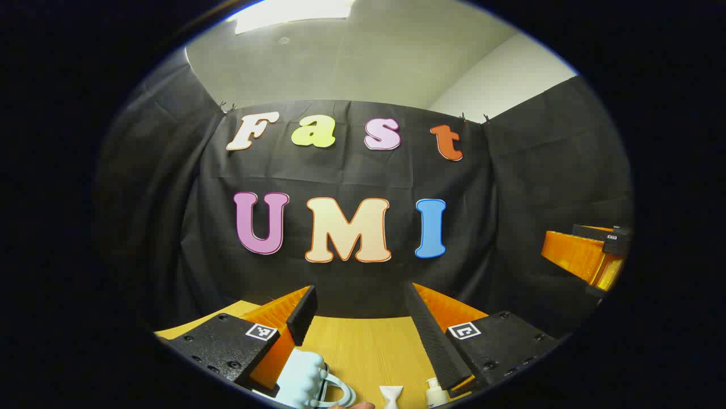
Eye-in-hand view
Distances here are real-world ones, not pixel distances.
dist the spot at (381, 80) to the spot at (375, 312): 2968 mm
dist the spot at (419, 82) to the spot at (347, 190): 2582 mm
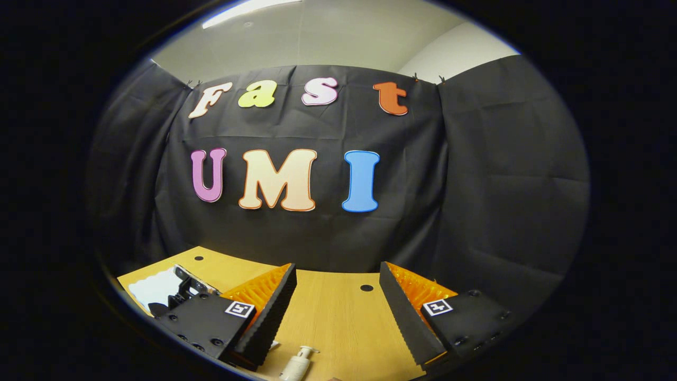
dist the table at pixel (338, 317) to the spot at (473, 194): 836 mm
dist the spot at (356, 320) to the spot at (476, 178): 860 mm
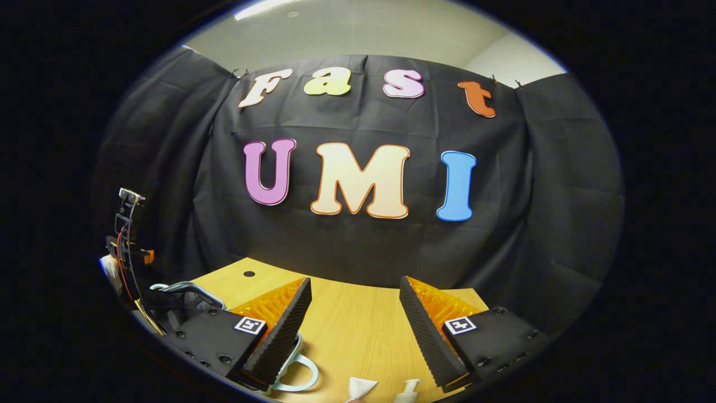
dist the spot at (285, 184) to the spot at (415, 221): 582 mm
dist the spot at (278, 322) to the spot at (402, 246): 690 mm
